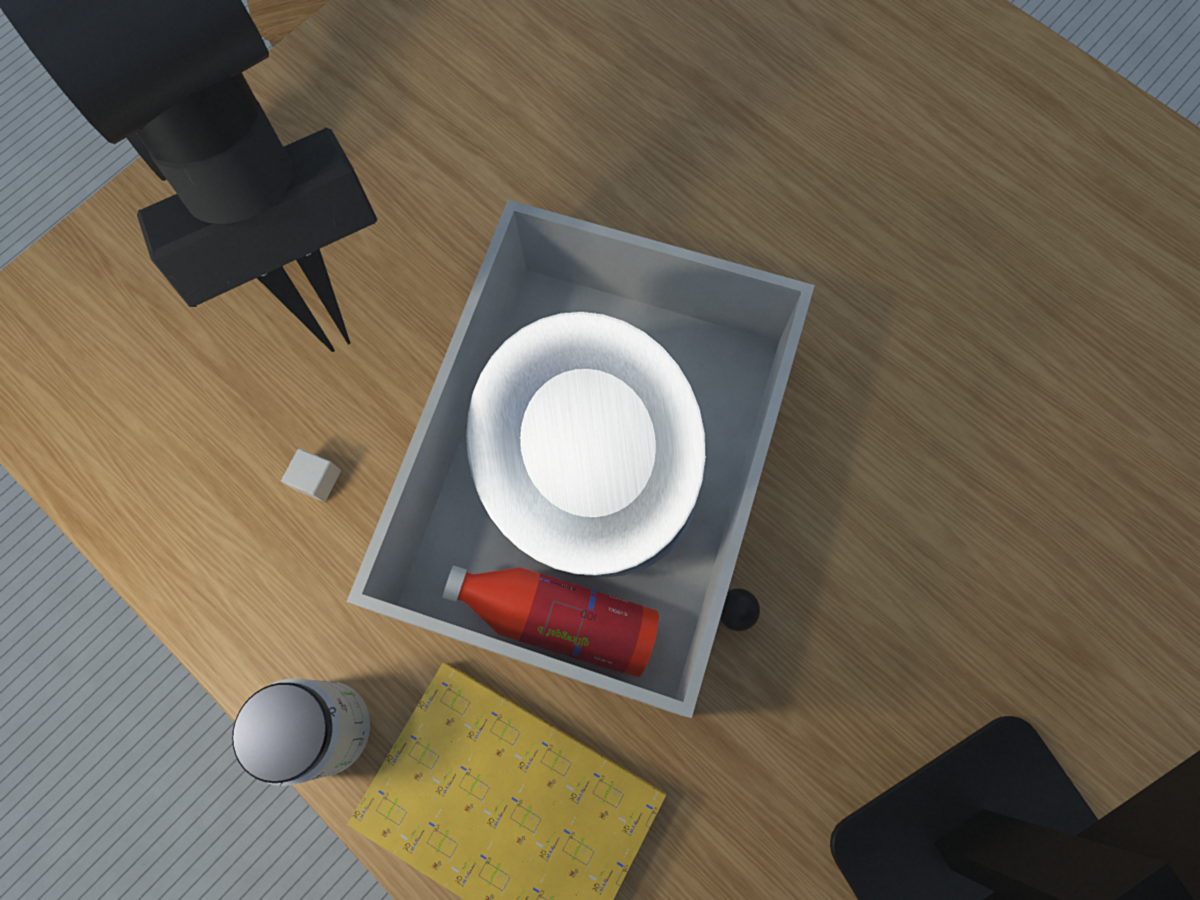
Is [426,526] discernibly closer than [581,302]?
Yes

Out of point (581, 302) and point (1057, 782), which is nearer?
point (1057, 782)

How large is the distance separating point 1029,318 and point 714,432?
0.36 m

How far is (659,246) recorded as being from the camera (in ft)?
2.67

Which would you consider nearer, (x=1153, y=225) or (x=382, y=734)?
(x=382, y=734)

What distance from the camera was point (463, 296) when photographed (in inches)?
36.84

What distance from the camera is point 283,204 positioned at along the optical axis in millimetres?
581

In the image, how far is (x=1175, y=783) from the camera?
672 millimetres

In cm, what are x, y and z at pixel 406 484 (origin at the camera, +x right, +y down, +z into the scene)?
(-16.9, 3.0, 75.8)

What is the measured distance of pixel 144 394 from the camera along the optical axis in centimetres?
91.1

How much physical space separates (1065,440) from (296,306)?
2.431 ft

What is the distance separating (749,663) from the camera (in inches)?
32.43

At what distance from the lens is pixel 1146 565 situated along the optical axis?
84.2cm

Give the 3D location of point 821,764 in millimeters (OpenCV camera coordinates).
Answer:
(203, 288, 797)

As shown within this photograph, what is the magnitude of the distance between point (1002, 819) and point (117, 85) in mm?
820

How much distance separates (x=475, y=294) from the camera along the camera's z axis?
80.4 centimetres

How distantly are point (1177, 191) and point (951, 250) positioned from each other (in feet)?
0.86
